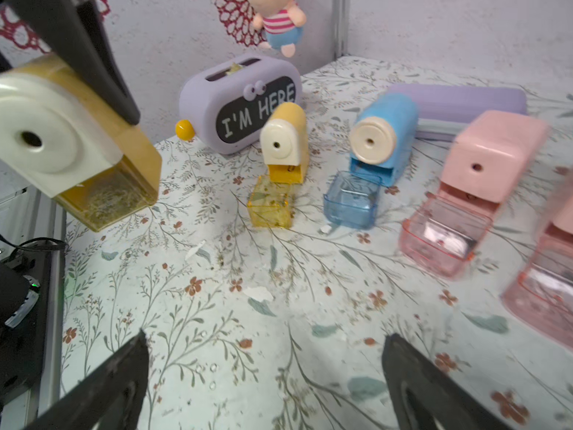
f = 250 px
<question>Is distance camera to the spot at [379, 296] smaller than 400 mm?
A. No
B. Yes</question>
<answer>B. Yes</answer>
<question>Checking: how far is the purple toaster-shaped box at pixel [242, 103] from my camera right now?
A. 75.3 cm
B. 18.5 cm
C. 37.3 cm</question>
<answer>C. 37.3 cm</answer>
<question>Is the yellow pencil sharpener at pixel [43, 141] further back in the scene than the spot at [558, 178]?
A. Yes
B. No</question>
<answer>B. No</answer>
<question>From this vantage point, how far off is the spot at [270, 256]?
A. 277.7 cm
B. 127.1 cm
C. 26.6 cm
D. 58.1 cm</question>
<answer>C. 26.6 cm</answer>
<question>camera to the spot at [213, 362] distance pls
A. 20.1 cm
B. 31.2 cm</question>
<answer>A. 20.1 cm</answer>
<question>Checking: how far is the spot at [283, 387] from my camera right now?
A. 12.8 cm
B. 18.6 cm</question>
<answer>B. 18.6 cm</answer>
